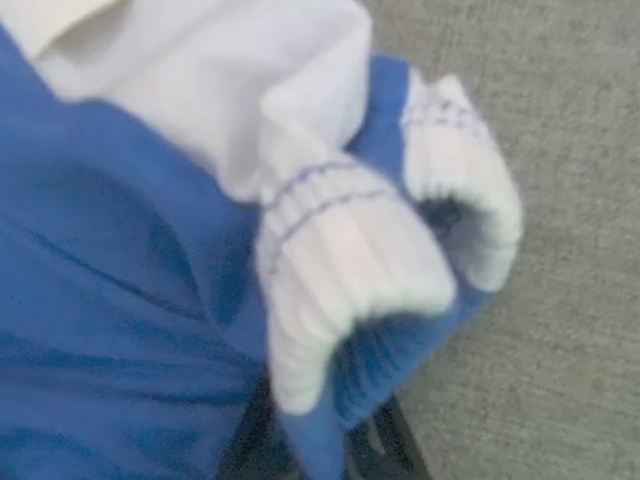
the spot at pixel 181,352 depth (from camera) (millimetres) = 96
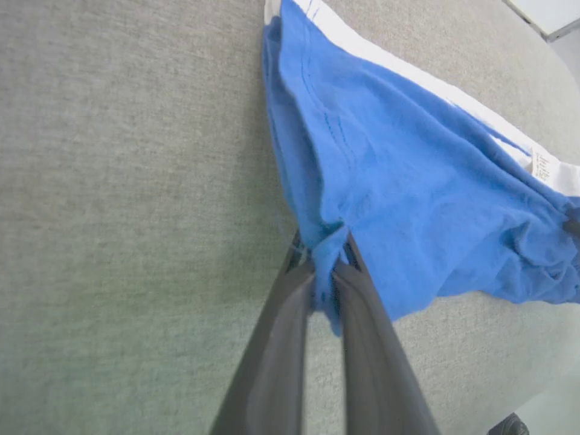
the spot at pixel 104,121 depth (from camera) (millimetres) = 114
